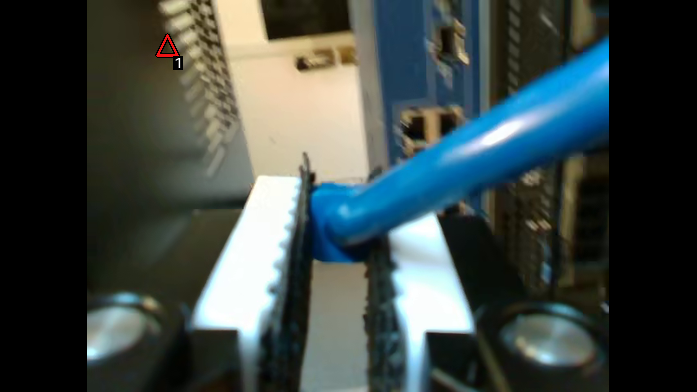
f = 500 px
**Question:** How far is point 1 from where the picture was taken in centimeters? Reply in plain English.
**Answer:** 38.6 cm or so.

